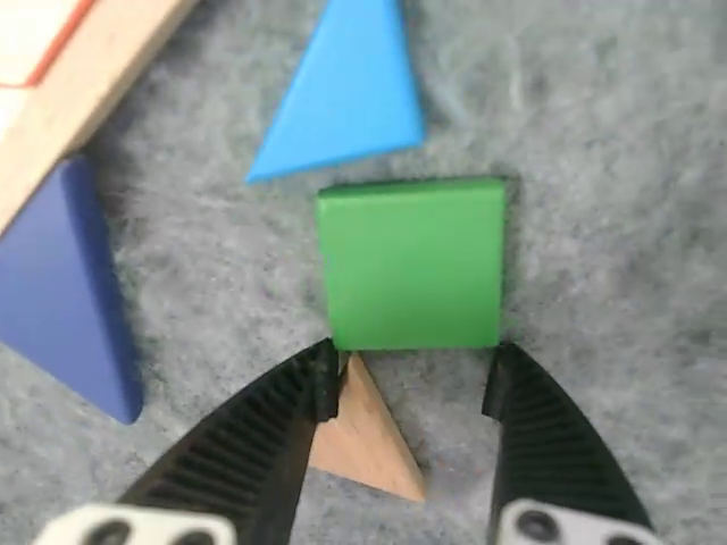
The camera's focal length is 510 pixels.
Find the distance between the green square at 411,265 and the camera.
Options: 5.3 centimetres | 38.6 centimetres | 10.2 centimetres | 19.9 centimetres

10.2 centimetres

Of the two, the surface at 36,251 and the surface at 359,486, which one is farther back?
Options: the surface at 359,486 | the surface at 36,251

the surface at 359,486

What margin of depth does the surface at 420,474 have over the surface at 611,494?
Options: 5.7 centimetres | 2.6 centimetres | 27.7 centimetres | 12.6 centimetres

5.7 centimetres

At what distance from the camera does the surface at 291,172 appear?
Options: 15.6 centimetres | 9.4 centimetres

9.4 centimetres

What's the range from the camera to the surface at 423,114?
Options: 4.3 centimetres | 9.5 centimetres

9.5 centimetres

What is the distance between the camera and the surface at 187,106?
Options: 9.7 centimetres | 19.5 centimetres | 4.8 centimetres

9.7 centimetres

Calculate the distance from the green square at 411,265 to the surface at 291,172.
Options: 3.0 centimetres | 14.2 centimetres | 1.4 centimetres | 6.5 centimetres

3.0 centimetres

